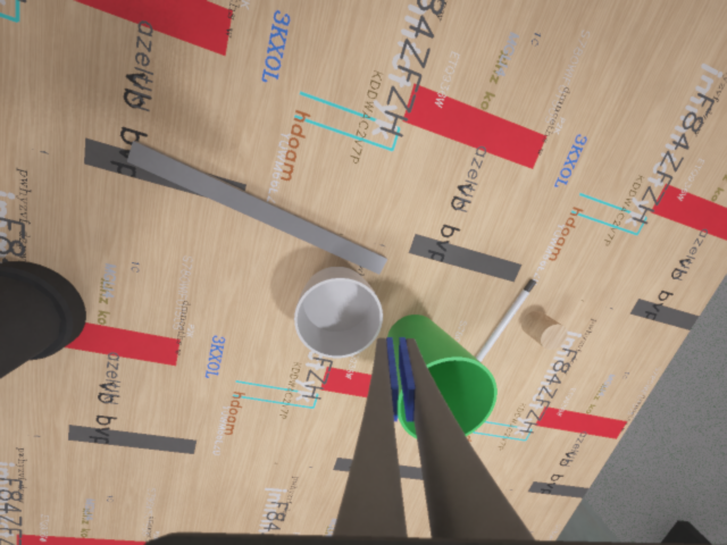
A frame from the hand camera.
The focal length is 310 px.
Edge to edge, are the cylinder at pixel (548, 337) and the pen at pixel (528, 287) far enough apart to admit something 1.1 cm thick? Yes.
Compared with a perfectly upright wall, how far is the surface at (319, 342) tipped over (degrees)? 4
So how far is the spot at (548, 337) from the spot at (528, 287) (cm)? 5.6
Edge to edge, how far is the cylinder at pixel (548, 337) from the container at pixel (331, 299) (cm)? 17.8
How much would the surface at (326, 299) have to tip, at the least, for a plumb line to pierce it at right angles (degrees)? 0
